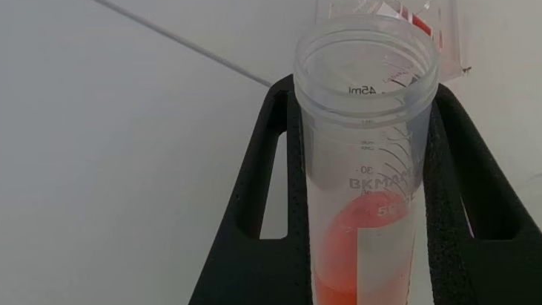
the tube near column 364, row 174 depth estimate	0.11 meters
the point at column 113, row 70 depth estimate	0.37 meters
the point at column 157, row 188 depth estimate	0.38 meters
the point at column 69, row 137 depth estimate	0.34 meters
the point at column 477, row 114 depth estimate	0.35 meters
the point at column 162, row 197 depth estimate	0.38 meters
